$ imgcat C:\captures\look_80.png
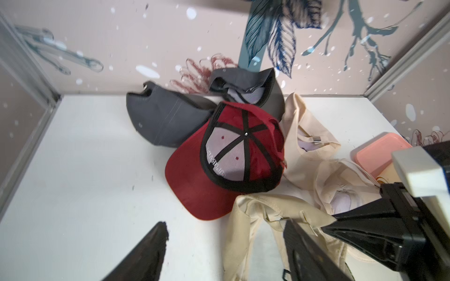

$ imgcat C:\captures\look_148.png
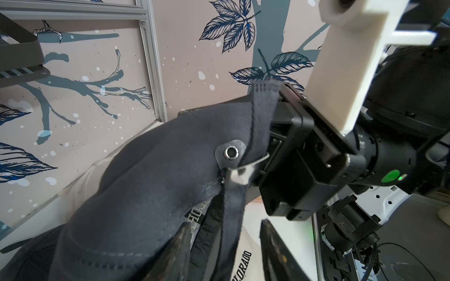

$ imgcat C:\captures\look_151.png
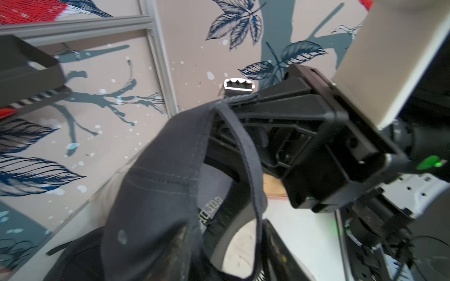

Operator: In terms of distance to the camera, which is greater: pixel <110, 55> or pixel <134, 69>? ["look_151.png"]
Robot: pixel <134, 69>
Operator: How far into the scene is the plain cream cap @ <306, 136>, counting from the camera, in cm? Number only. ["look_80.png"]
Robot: 49.5
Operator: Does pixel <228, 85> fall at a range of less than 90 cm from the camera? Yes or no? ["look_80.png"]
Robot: Yes.
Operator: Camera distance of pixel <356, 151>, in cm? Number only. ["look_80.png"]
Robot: 51.0
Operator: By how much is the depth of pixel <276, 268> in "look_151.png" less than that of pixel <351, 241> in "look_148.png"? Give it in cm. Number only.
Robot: 28.3
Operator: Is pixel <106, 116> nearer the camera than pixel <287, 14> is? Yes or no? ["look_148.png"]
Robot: No.
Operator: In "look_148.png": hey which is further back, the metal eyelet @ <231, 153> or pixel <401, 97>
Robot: pixel <401, 97>
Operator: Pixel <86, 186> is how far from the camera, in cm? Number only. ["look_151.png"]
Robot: 52.6
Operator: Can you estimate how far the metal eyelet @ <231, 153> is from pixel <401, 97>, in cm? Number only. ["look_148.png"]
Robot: 14.4
